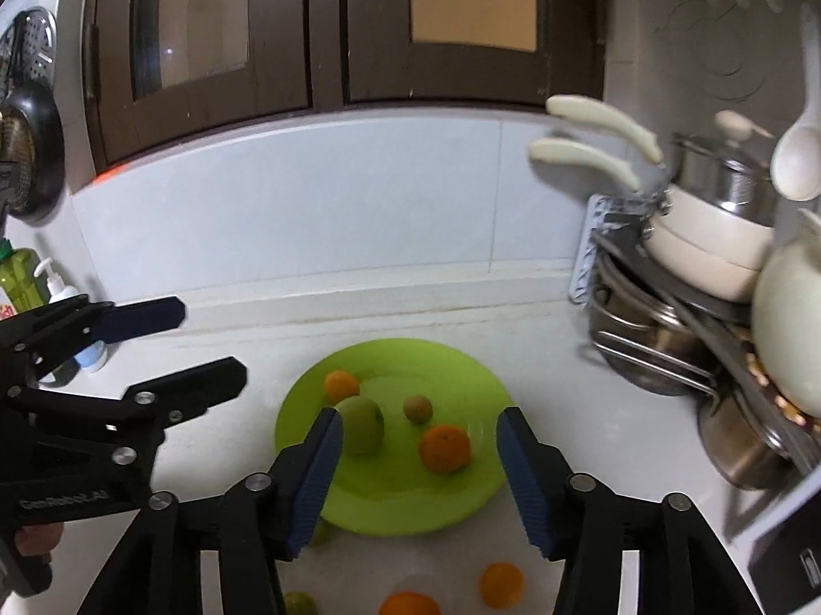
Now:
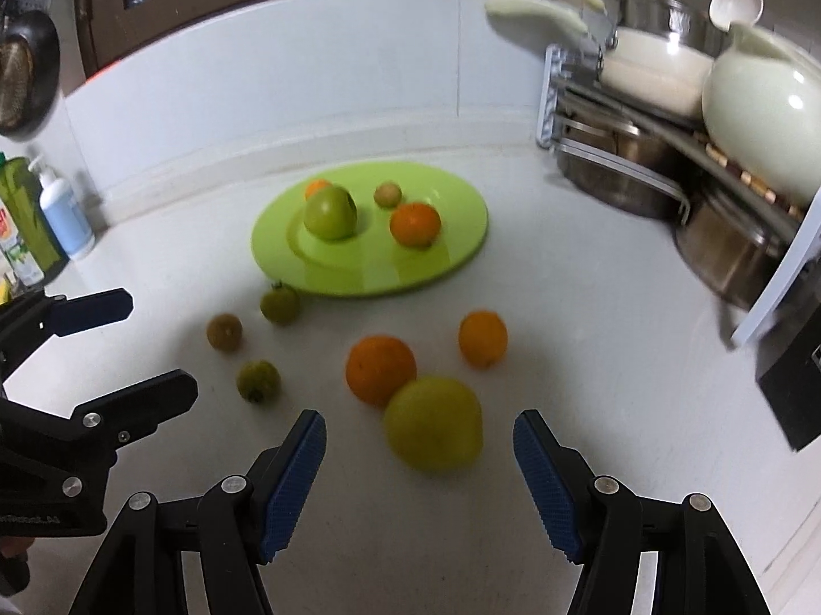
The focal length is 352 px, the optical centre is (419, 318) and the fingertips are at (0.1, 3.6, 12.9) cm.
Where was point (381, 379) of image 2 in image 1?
out of view
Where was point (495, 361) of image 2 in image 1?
[511, 602]
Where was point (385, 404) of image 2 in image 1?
out of view
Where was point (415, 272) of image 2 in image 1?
[442, 515]
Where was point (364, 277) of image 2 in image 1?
[392, 511]
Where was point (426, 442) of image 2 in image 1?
out of view
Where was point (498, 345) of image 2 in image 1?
[513, 590]
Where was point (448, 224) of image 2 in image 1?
[476, 444]
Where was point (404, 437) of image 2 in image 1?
out of view
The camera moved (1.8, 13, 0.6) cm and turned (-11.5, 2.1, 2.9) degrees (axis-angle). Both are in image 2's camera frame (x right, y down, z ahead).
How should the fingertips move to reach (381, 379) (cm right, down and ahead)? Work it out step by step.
Match in image 1: out of view, so can't triangulate
Estimated depth ≈ 18.2 cm
Right of the camera = (x − centre x) × depth / focal length = (381 − 419) × 18.2 / 352 = -2.0 cm
Down from the camera = (y − centre y) × depth / focal length = (379 − 318) × 18.2 / 352 = 3.2 cm
Offset = (right, down, depth) − fingertips = (-2.0, 3.2, 18.2) − (0.1, 3.6, 12.9) = (-2.1, -0.4, 5.3) cm
Is that point where the fingertips would close? no
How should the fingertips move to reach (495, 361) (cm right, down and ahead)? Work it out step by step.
Match in image 1: (511, 602)
Lens distortion: too large to triangulate
Estimated depth ≈ 21.1 cm
Right of the camera = (x − centre x) × depth / focal length = (495 − 419) × 21.1 / 352 = 4.6 cm
Down from the camera = (y − centre y) × depth / focal length = (361 − 318) × 21.1 / 352 = 2.6 cm
Offset = (right, down, depth) − fingertips = (4.6, 2.6, 21.1) − (0.1, 3.6, 12.9) = (4.5, -1.0, 8.2) cm
Is that point where the fingertips would close? no
